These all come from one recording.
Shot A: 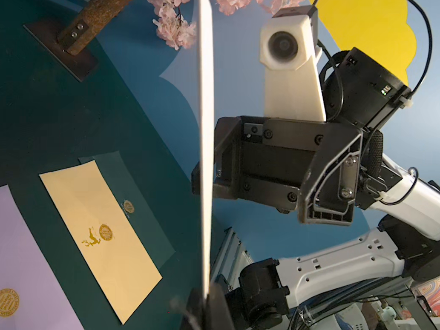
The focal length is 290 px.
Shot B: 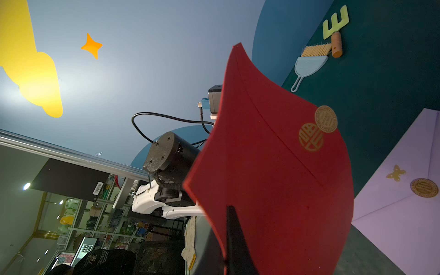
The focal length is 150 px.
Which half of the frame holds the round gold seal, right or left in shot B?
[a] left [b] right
b
